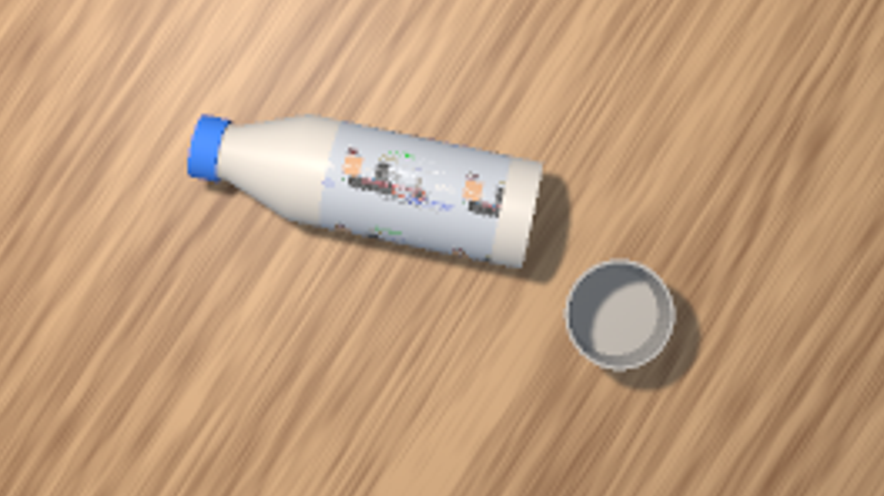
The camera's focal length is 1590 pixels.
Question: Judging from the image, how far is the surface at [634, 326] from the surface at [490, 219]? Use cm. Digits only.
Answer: 9.8

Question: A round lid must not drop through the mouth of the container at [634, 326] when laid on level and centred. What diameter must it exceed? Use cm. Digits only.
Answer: 4.7

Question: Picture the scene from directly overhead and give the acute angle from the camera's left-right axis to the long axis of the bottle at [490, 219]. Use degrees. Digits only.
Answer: 12

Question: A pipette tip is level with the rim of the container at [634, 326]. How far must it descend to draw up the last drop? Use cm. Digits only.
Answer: 3.6

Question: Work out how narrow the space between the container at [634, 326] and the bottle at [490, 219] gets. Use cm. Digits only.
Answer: 2.5

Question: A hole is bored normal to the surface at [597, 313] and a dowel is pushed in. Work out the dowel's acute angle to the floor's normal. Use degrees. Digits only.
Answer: 0

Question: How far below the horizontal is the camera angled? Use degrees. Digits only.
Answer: 88

